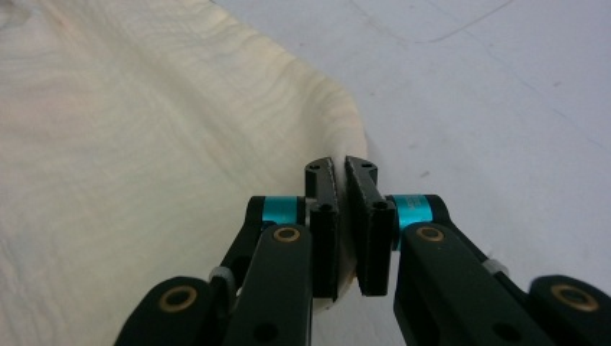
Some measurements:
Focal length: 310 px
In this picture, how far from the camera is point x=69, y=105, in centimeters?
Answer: 17 centimeters
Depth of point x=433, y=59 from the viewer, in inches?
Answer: 7 inches
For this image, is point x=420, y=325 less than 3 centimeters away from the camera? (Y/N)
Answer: N
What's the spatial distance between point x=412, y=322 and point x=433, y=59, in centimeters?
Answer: 15 centimeters
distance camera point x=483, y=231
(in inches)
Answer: 5 inches
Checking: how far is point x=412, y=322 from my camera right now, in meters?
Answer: 0.07 meters
